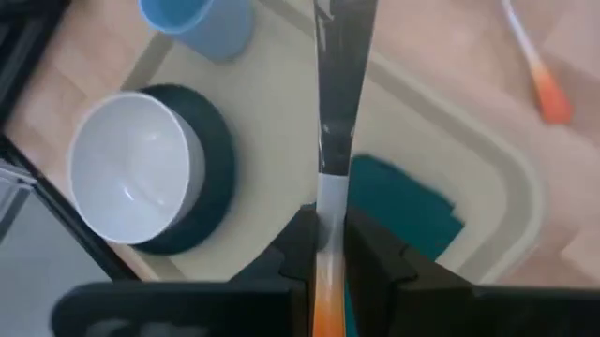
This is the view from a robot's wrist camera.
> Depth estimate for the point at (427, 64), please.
29.9 cm
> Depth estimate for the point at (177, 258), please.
37.4 cm
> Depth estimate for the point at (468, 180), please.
28.7 cm
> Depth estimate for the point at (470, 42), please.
28.9 cm
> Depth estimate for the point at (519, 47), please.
27.7 cm
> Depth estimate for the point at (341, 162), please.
8.7 cm
